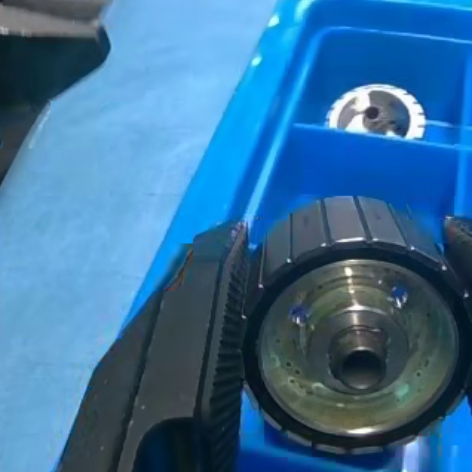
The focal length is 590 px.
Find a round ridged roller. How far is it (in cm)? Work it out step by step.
Position in the image: (362, 334)
Edges: (359, 198), (359, 451)
Span in pixels = 451 - 198 = 253 px
True span: about 3.8 cm
Depth = focal length * true span / span in pixels = 590 * 3.8 / 253 = 8.9 cm
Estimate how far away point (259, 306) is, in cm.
8.5
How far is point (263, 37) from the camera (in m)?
0.198
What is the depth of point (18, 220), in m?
0.222
